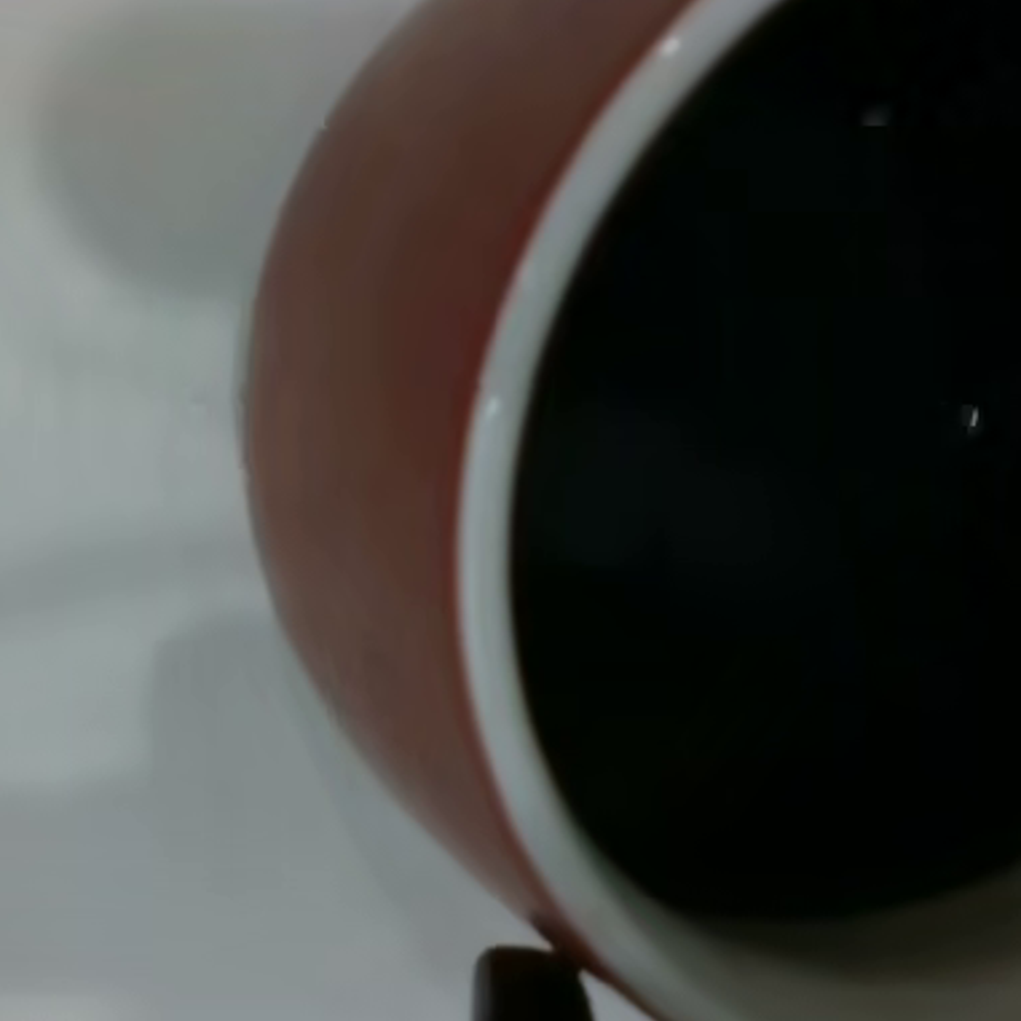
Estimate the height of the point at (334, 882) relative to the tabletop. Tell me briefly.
Measured up from the tabletop, the point at (334, 882) is at 0.0 cm.
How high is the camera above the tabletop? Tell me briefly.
The camera is 18.8 cm above the tabletop.
